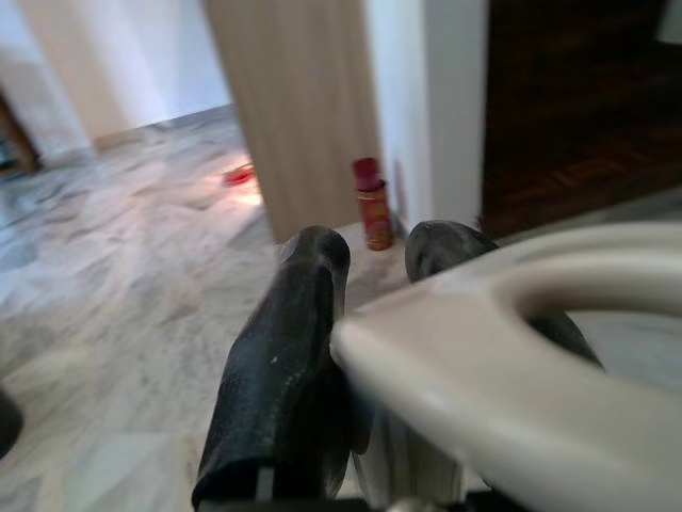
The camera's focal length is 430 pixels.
Depth comparison between the spot at [629, 444] and the spot at [403, 318]: which is farther? Answer: the spot at [403, 318]
The spot at [587, 376] and the spot at [188, 448]: which one is nearer to the camera? Answer: the spot at [587, 376]
I need the depth offset of the spot at [134, 480] relative to the spot at [389, 322], please. Answer: about 821 millimeters
How far away does the spot at [485, 338] sit from the point where this was shot? Answer: about 89 millimeters
